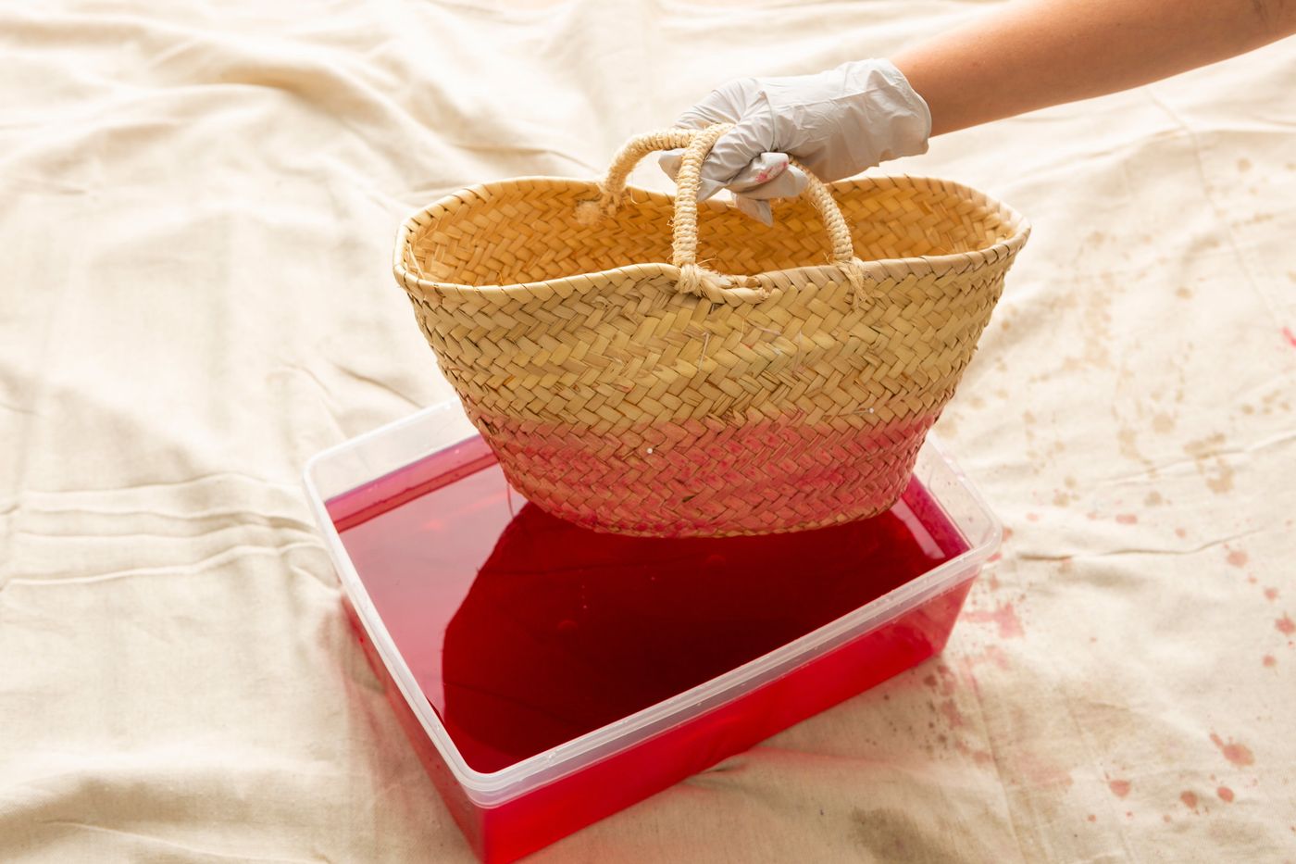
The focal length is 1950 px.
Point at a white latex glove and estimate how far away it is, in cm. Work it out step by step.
Position in the image: (805, 130)
Edge pixels: (660, 164), (924, 104)
Apparent span = sqrt((924 - 660)^2 + (164 - 104)^2) = 271 px
Actual span: about 17.3 cm
Distance = focal length * actual span / apparent span = 1950 * 17.3 / 271 = 124.5 cm
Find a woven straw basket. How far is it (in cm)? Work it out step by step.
Position in the image: (705, 343)
Edge pixels: (425, 332), (975, 337)
Apparent span = sqrt((975 - 425)^2 + (337 - 332)^2) = 550 px
Actual span: about 33.6 cm
Distance = focal length * actual span / apparent span = 1950 * 33.6 / 550 = 119.1 cm
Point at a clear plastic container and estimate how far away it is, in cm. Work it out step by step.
Position in the image: (616, 625)
Edge pixels: (356, 625), (953, 625)
Apparent span = 953 - 356 = 597 px
Actual span: about 39.8 cm
Distance = focal length * actual span / apparent span = 1950 * 39.8 / 597 = 130.0 cm
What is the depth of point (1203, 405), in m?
1.549
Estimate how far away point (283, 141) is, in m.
1.739
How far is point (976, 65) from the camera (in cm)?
127.6
